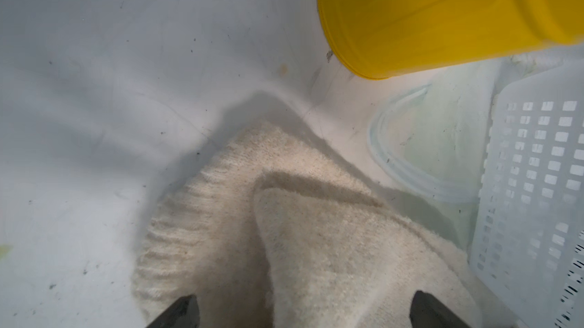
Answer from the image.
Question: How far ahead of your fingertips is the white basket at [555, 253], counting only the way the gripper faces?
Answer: Around 6.7 centimetres to go.

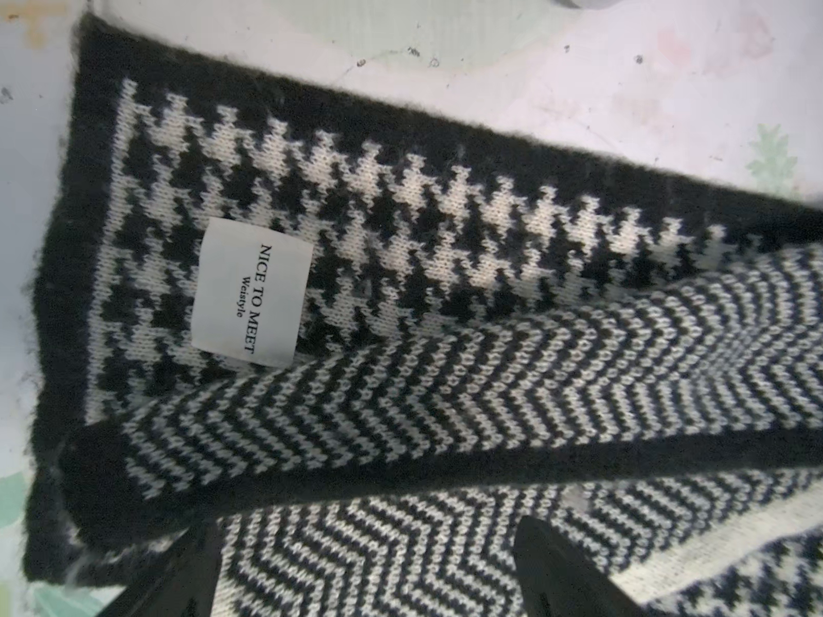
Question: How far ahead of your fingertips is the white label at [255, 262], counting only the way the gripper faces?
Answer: Around 6.7 centimetres to go.

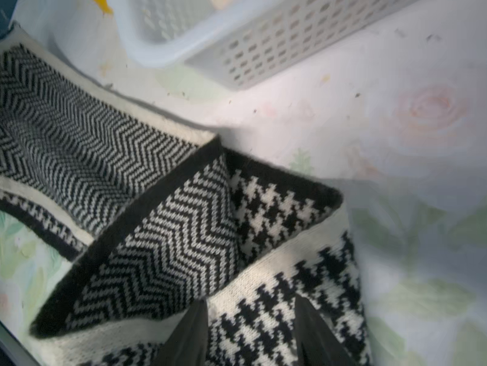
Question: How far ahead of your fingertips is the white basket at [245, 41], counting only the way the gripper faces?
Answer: Around 10.6 centimetres to go.

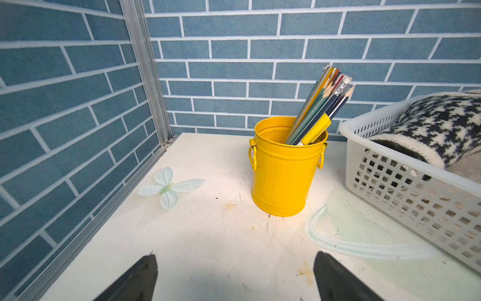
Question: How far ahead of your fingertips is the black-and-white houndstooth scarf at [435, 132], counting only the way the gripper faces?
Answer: Around 15.1 centimetres to go.

